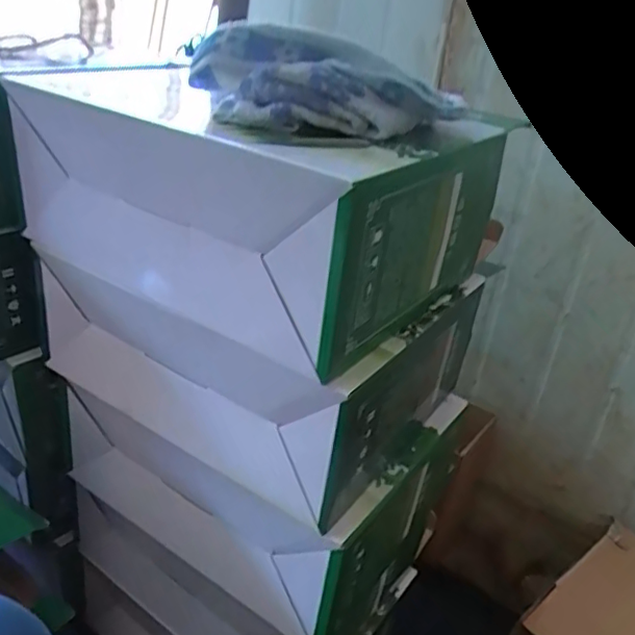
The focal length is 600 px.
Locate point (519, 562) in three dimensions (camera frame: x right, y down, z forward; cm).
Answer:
(32.4, 39.2, 96.3)

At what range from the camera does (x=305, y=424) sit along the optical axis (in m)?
0.444

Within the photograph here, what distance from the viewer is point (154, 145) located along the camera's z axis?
0.410m

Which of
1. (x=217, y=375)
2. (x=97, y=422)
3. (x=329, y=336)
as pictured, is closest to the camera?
(x=329, y=336)

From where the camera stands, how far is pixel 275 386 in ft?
1.454

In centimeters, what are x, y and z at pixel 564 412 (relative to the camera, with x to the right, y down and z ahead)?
(36.6, 14.1, 89.2)

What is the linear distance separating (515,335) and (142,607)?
629 millimetres

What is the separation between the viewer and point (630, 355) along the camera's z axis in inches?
32.19

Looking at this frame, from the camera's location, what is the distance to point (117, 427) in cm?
60.5

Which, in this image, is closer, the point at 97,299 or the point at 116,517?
the point at 97,299

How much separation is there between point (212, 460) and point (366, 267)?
10.05 inches

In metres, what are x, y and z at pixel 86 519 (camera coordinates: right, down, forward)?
(-0.274, 0.240, 0.715)

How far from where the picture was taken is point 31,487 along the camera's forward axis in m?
0.695

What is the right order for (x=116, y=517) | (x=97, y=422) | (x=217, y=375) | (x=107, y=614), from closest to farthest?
(x=217, y=375) < (x=97, y=422) < (x=116, y=517) < (x=107, y=614)

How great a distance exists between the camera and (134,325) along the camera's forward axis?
0.529m

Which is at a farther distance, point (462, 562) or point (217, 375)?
point (462, 562)

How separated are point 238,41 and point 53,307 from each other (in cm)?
32.3

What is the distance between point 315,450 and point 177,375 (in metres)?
0.152

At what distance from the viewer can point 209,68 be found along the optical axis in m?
0.442

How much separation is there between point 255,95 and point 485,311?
24.14 inches

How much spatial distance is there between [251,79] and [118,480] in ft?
1.462

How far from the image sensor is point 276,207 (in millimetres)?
490

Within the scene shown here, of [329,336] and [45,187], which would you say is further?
[45,187]
